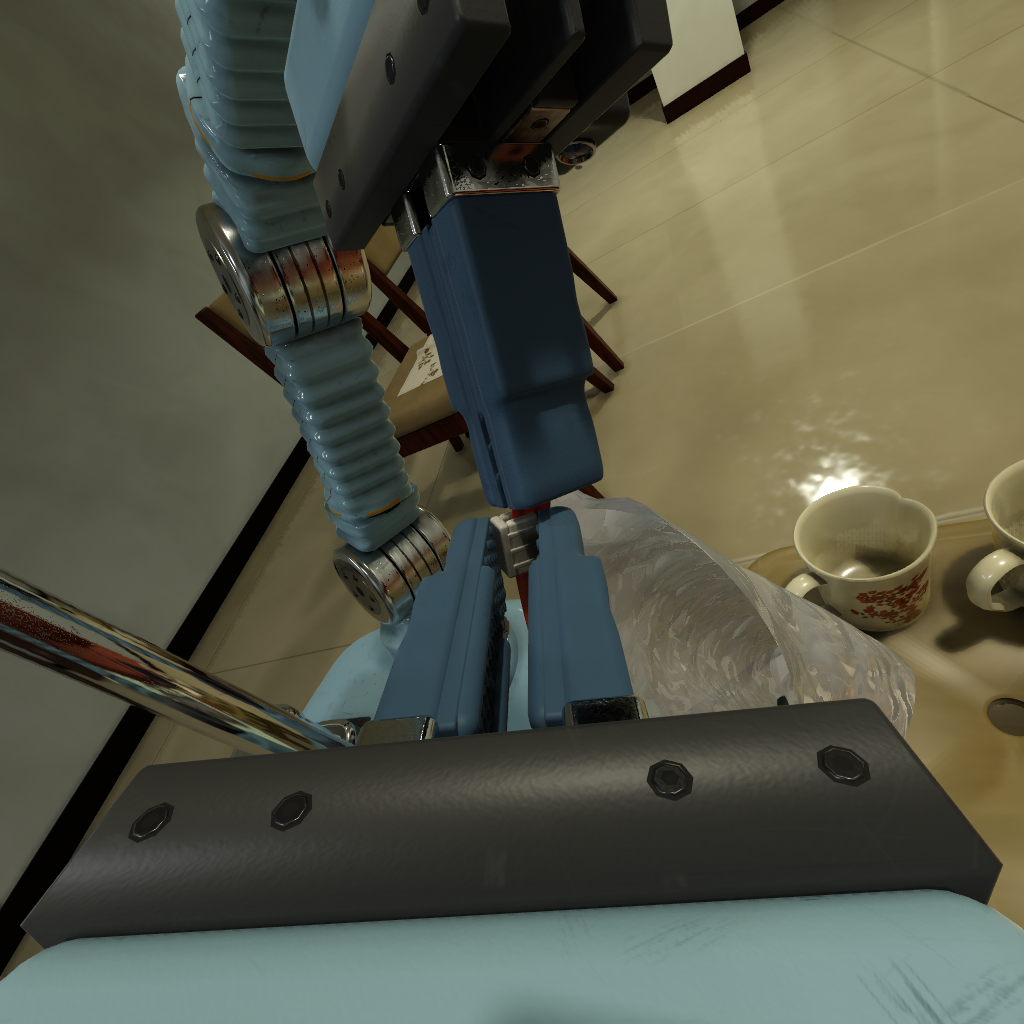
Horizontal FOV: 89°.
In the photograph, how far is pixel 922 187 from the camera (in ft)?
4.939

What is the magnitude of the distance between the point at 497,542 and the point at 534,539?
1.0 cm

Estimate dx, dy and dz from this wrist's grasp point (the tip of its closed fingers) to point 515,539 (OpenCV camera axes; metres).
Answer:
(-0.002, -0.005, -0.011)

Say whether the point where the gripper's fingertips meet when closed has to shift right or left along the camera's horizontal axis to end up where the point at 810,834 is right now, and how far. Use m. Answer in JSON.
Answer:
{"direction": "right", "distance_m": 0.025}

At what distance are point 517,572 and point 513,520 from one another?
16 millimetres

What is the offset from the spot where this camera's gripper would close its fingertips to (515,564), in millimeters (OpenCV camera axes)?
(-2, 2, -8)

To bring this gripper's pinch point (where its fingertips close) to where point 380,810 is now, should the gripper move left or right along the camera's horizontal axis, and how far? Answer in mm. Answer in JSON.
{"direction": "left", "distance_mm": 18}

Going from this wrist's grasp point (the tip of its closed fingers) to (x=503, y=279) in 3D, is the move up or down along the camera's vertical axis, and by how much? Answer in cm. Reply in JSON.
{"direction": "up", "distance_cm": 6.7}

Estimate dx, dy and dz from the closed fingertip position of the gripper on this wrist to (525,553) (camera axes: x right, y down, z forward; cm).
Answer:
(0.1, -0.1, -0.8)

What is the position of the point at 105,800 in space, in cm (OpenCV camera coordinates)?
(-142.9, 101.4, 181.0)

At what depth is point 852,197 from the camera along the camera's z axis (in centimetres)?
166.9

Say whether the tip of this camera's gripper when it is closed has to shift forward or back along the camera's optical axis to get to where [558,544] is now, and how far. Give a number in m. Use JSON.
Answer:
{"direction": "back", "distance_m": 0.028}

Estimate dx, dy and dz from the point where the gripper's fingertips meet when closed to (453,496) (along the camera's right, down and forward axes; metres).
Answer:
(-0.212, -0.068, 1.685)

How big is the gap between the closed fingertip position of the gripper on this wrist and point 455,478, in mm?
1777

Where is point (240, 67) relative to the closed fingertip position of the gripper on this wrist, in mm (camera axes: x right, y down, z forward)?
(-118, -201, 65)

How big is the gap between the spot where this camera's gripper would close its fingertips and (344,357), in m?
0.334

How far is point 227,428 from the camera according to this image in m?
2.616

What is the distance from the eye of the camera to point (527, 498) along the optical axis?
0.132 meters

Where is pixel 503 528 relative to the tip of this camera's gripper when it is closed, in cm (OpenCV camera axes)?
(-0.5, -0.8, -1.3)

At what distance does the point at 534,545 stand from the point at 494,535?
0.012 metres
